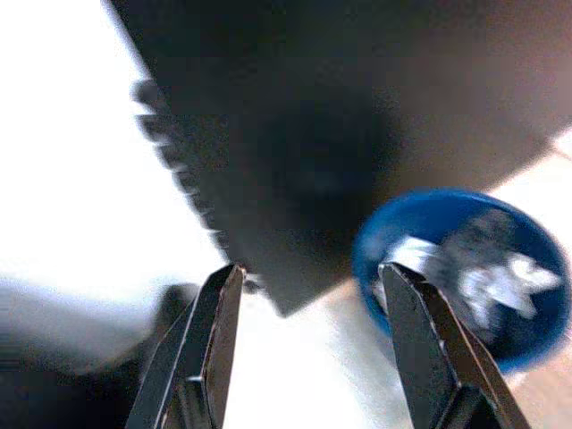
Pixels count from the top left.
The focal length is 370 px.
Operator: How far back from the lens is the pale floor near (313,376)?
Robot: 0.736 metres
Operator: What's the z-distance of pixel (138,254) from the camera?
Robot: 0.605 metres
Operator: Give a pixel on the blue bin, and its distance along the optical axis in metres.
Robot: (384,246), 0.659 metres
